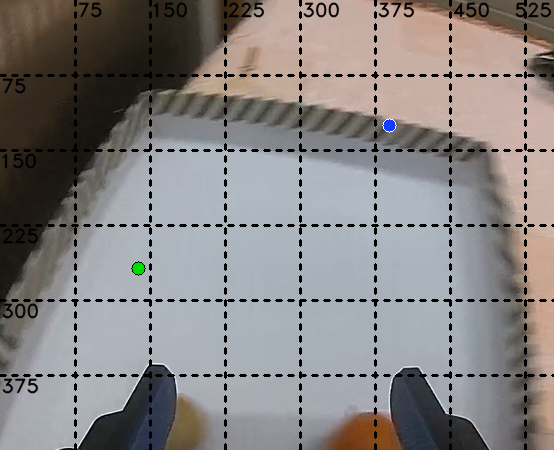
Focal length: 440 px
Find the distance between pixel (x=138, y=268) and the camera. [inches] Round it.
9 in

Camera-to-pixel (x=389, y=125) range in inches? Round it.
10 in

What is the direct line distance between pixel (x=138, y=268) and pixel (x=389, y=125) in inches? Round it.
7 in

